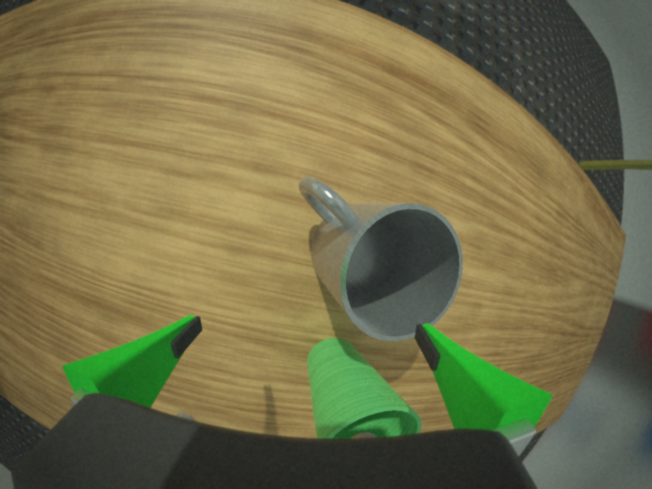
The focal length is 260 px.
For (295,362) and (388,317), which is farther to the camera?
(295,362)

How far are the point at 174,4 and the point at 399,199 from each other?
302mm

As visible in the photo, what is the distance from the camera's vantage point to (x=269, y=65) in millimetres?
186

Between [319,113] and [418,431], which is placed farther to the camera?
[319,113]

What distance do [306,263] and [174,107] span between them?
0.577 ft

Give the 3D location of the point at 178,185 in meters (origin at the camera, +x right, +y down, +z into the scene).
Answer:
(-0.118, -0.048, 0.185)

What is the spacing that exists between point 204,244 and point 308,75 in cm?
16.8

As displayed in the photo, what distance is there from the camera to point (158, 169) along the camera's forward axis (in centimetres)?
17.9

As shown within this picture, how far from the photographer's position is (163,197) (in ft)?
0.60

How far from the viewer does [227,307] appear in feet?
0.68

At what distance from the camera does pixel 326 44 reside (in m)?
0.19

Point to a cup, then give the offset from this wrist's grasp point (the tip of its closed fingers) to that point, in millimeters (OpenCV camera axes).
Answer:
[354, 395], offset (27, 53, 30)

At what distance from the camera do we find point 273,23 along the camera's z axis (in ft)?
0.58

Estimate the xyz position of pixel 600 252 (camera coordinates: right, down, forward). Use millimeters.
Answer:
(623, 17, 363)

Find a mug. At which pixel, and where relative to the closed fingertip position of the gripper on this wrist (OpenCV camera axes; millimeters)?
(385, 261), offset (62, -24, 116)

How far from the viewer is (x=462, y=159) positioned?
238 millimetres

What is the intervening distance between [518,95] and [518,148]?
1.81 meters

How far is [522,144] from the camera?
258 millimetres
